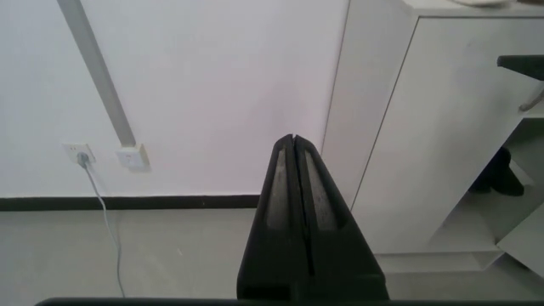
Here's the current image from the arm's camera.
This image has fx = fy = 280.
Q1. The surface at 365,72 is how far from the camera?
A: 560 millimetres
B: 1179 millimetres
A1. A: 560 millimetres

Q2. Where along the depth axis is the surface at 407,119, counting from the camera?
A: 1072 millimetres
B: 496 millimetres
A2. B: 496 millimetres

Q3. How much distance separates the camera from the surface at 96,13?
A: 268 millimetres
B: 415 millimetres
C: 641 millimetres
D: 174 millimetres
A3. C: 641 millimetres

Q4. Is the surface at 32,36 more distant from the camera than 1500 millimetres?
A: Yes
B: No
A4. B: No

Q5. Give me the range from the camera to the surface at 99,280.
A: 508 millimetres
B: 931 millimetres
A5. B: 931 millimetres

Q6. How far is the surface at 93,194 from where the picture was taken?
A: 1049 millimetres
B: 2001 millimetres
A6. A: 1049 millimetres

